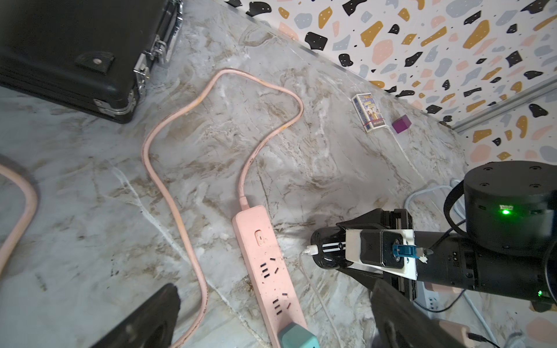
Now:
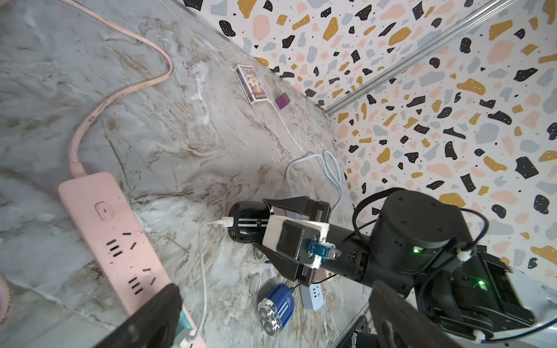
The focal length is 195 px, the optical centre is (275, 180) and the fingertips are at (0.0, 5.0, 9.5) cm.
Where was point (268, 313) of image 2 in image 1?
out of view
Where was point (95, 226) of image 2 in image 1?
[254, 250]
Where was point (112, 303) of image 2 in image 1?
[257, 314]
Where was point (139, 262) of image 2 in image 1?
[280, 286]
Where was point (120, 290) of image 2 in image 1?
[267, 308]
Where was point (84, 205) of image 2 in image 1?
[248, 232]
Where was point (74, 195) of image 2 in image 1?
[243, 223]
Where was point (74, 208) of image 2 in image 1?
[243, 233]
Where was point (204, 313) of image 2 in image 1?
[322, 346]
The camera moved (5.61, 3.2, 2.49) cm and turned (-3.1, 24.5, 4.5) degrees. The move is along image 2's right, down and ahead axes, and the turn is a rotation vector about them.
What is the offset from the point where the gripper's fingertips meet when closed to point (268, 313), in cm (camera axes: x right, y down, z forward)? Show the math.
In image 1: out of view, so can't triangulate
Estimated depth ≈ 30.9 cm
Right of the camera ≈ -1.1 cm
Down from the camera ≈ 19.6 cm
From the fingertips = (right, down, depth) − fingertips = (-1.1, 19.6, 30.9) − (0.0, 5.0, 9.5) = (-1.1, 14.6, 21.4) cm
Between the fingers? no
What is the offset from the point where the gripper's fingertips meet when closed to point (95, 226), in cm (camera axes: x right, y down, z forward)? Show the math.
In image 1: (254, 250)
Lens distortion: small
Corrected for the turn = (254, 250) rotated by (3.1, -24.5, -4.5) degrees = (167, 253)
Disparity in x = 167 − 95 = 72 px
Pixels from centre = 167 − 275 = -108 px
Depth = (focal length × move right − pixels from centre × move ahead) ÷ disparity = (195 × 5.61 − (-108) × 2.49) ÷ 72 = (1093.95 − (-268.92)) ÷ 72 = 1362.87 ÷ 72 = 18.9 cm
Right of the camera ≈ -17.4 cm
Down from the camera ≈ 4.1 cm
From the fingertips = (right, down, depth) − fingertips = (-17.4, 4.1, 18.9) − (0.0, 5.0, 9.5) = (-17.4, -0.9, 9.4) cm
Between the fingers? no
